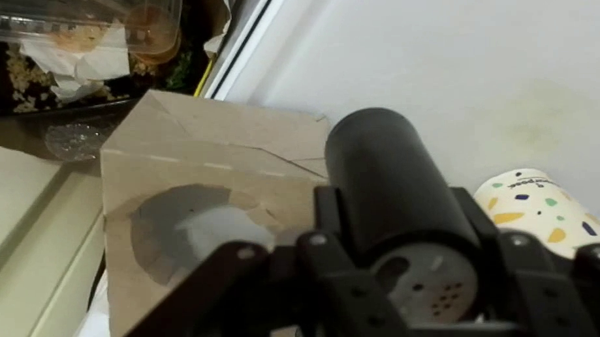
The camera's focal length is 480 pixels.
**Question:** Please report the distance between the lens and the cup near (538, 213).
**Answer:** Roughly 27.7 cm.

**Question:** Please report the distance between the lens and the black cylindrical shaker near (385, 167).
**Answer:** Roughly 15.7 cm.

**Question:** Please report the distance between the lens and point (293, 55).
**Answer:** Roughly 27.6 cm.

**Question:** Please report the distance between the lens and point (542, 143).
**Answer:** Roughly 30.8 cm.

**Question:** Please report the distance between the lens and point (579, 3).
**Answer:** Roughly 26.2 cm.

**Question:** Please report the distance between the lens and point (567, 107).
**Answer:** Roughly 29.5 cm.

